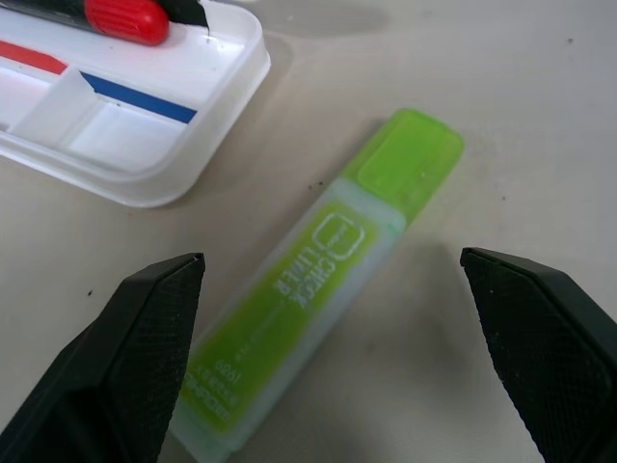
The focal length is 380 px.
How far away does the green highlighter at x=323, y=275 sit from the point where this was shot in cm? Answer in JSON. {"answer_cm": 9.8}
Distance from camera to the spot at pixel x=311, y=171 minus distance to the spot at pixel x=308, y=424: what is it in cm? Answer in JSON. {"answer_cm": 3.3}
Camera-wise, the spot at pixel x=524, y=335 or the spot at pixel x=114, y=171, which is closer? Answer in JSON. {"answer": "spot at pixel x=524, y=335"}
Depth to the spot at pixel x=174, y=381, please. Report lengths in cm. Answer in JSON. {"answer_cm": 8.1}
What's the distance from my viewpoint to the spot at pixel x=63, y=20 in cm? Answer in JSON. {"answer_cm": 16.2}
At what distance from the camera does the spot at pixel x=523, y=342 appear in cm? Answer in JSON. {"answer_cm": 7.4}
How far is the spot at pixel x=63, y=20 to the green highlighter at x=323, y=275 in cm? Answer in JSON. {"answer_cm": 16.2}
